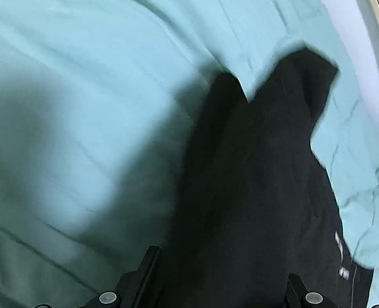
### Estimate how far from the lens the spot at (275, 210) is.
3.9 inches

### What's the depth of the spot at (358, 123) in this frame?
29.2 inches

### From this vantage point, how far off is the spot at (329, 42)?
24.8 inches

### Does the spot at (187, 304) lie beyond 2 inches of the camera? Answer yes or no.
Yes

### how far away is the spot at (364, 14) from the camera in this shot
21.3 inches

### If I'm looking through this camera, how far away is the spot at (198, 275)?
3.2 inches

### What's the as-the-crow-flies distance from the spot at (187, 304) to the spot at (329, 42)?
33.3 inches

